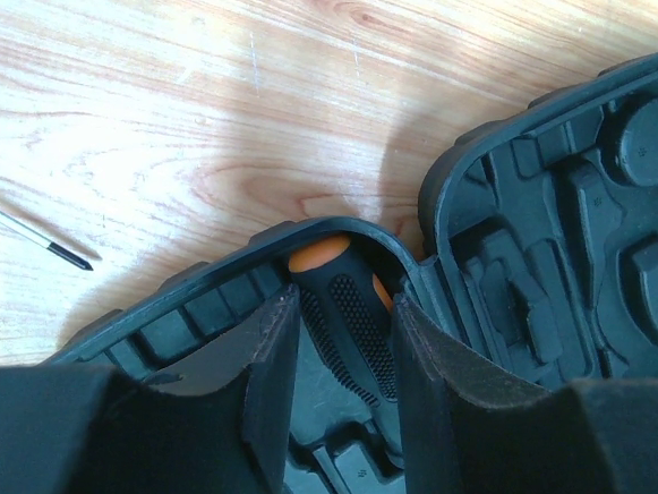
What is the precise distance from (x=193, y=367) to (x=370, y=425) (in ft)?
0.353

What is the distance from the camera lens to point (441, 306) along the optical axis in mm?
155

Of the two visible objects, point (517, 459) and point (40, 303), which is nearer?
point (517, 459)

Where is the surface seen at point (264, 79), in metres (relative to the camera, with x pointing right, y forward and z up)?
(-0.022, 0.149, 0.056)

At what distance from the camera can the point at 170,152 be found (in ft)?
0.489

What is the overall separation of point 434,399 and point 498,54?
0.463 feet

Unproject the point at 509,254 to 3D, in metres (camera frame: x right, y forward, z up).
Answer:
(0.067, 0.161, -0.003)

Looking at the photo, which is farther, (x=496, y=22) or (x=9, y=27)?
(x=496, y=22)

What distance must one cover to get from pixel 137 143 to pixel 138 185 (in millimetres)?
14

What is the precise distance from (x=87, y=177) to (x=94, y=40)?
0.042 m

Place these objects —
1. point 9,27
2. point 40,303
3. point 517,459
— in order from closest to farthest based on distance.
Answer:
point 517,459 < point 9,27 < point 40,303

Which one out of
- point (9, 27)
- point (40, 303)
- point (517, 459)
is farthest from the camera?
point (40, 303)

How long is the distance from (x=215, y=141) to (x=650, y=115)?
15.2 centimetres

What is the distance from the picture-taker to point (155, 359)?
138mm

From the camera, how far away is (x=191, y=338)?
14.0 centimetres

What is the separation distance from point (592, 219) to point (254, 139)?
5.04 inches

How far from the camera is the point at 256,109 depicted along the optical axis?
0.151 m

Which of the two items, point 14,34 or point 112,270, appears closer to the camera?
point 14,34

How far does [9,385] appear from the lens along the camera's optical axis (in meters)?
0.034

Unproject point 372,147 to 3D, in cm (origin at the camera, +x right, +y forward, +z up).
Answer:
(1.6, 16.3, 3.7)

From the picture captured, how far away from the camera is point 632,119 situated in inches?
5.86

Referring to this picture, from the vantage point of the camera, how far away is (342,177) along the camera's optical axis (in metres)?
0.164

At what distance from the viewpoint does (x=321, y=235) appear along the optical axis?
0.137 metres
